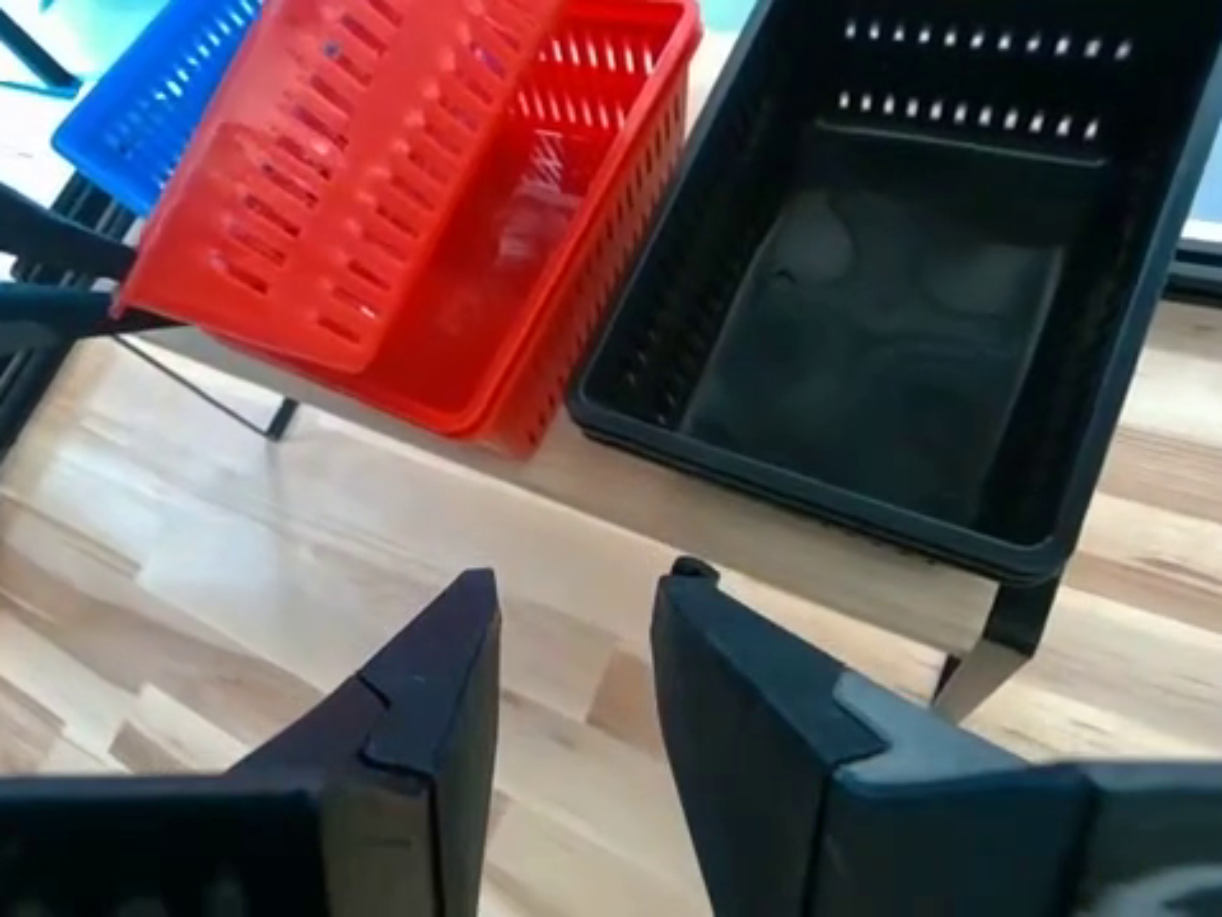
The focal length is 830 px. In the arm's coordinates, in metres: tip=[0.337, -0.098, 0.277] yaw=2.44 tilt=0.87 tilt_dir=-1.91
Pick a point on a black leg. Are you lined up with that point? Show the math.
Black leg: at (1019, 615)
Spot straight below the gripper: (786, 768)
Offset right in the image ≈ 0.069 m
Offset up in the image ≈ 0.018 m
Image right, in the arm's axes = (cos(yaw), sin(yaw)) = (cos(2.44), sin(2.44)) = (-0.764, 0.645)
Image up, in the arm's axes = (-sin(yaw), cos(yaw)) = (-0.645, -0.764)
Move = offset right × image right + offset up × image up = 0.069 × (-0.764, 0.645) + 0.018 × (-0.645, -0.764) = (-0.064, 0.031) m
New position = tip + move = (0.337, -0.098) + (-0.064, 0.031) = (0.273, -0.067) m
Length of the move = √((-0.064)² + 0.031²) = 0.071 m
Lined up (within 0.02 m)? 0.071 ≥ 0.02, so no
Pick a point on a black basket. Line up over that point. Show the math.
Black basket: at (922, 281)
Spot straight below the gripper: (786, 768)
Offset right in the image ≈ 0.070 m
Offset up in the image ≈ 0.123 m
Image right, in the arm's axes = (cos(yaw), sin(yaw)) = (cos(2.44), sin(2.44)) = (-0.764, 0.645)
Image up, in the arm's axes = (-sin(yaw), cos(yaw)) = (-0.645, -0.764)
Move = offset right × image right + offset up × image up = 0.070 × (-0.764, 0.645) + 0.123 × (-0.645, -0.764) = (-0.133, -0.049) m
New position = tip + move = (0.337, -0.098) + (-0.133, -0.049) = (0.204, -0.147) m
Length of the move = √((-0.133)² + (-0.049)²) = 0.142 m
Lined up to begin with (within 0.02 m)? 0.142 ≥ 0.02, so no
